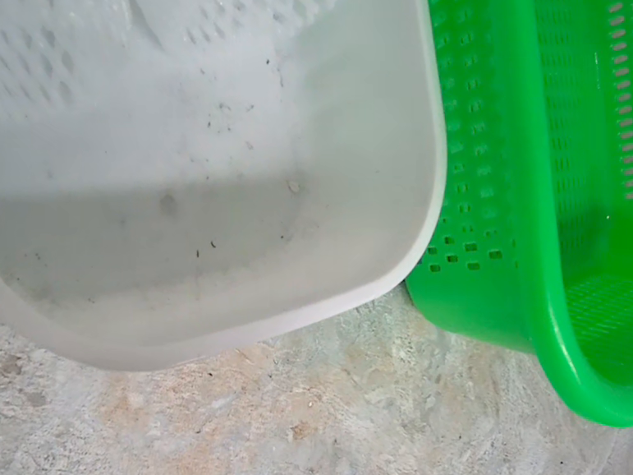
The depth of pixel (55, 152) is 0.18m.
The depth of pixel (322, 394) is 0.24m.
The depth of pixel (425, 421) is 0.28m.
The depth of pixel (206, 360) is 0.21m.
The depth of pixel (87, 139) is 0.19m.
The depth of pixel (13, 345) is 0.17m.
